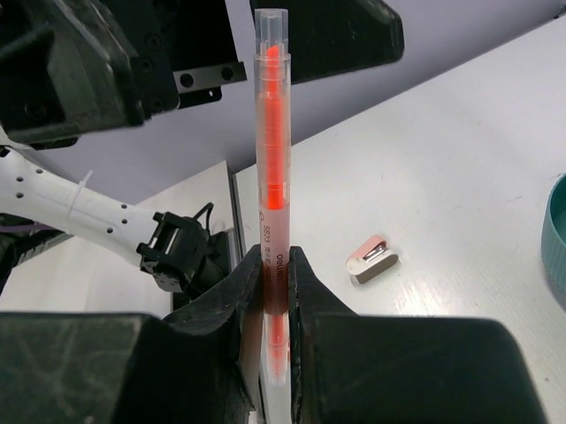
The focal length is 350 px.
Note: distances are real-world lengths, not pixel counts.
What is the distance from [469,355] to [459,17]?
0.758m

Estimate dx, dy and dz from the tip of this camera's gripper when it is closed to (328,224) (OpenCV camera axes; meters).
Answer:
(0.063, 0.004, 0.381)

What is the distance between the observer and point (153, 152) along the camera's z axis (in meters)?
0.691

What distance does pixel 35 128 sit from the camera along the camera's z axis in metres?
0.112

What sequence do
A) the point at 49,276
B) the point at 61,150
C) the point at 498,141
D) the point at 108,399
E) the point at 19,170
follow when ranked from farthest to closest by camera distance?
the point at 49,276 → the point at 61,150 → the point at 498,141 → the point at 19,170 → the point at 108,399

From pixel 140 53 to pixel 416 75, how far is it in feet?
2.197

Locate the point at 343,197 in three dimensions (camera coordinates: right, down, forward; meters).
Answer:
(0.084, -0.019, 0.551)

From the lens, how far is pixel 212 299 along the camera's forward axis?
8.7 centimetres

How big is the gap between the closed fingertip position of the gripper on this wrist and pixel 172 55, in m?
0.100

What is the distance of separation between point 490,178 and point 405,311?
219mm

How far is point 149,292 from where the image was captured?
59.4 cm

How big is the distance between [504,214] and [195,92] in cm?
41.4

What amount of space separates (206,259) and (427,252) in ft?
0.979

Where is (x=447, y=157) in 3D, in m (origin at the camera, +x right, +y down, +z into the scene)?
(0.235, -0.077, 0.516)

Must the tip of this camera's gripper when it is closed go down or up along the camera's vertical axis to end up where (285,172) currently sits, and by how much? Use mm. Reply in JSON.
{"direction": "up", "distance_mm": 30}

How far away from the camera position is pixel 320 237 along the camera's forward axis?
20.53 inches

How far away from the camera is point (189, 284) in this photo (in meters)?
0.460

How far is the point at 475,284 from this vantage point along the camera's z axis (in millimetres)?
391

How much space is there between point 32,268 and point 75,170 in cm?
30.4

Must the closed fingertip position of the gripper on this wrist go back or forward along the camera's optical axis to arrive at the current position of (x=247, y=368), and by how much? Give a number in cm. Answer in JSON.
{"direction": "back", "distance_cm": 5.8}

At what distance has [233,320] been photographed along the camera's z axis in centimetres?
7.4

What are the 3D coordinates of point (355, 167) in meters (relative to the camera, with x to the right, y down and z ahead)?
(0.108, -0.071, 0.582)

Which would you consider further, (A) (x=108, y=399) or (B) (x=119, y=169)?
(B) (x=119, y=169)

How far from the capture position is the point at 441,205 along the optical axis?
0.470m

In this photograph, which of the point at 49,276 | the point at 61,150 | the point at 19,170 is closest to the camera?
the point at 19,170

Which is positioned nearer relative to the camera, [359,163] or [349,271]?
[349,271]

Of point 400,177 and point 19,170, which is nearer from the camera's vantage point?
point 19,170
